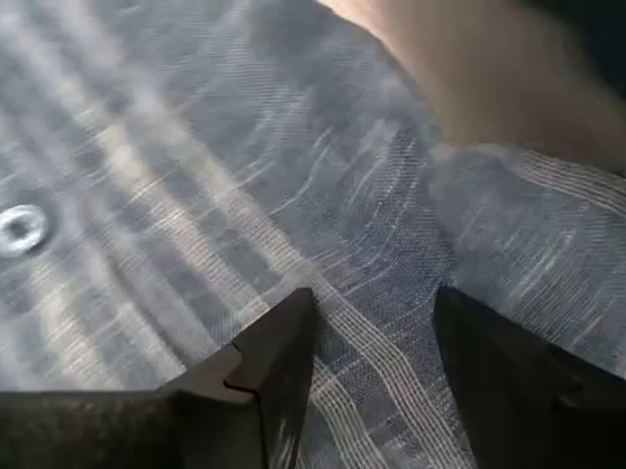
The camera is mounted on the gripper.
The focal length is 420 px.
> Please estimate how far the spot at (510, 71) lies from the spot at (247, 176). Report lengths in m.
0.084 m
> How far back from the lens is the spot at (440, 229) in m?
0.108 m
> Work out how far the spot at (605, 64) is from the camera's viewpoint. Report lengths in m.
0.115 m
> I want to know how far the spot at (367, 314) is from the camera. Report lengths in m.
0.106 m
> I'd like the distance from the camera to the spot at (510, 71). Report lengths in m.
0.121 m
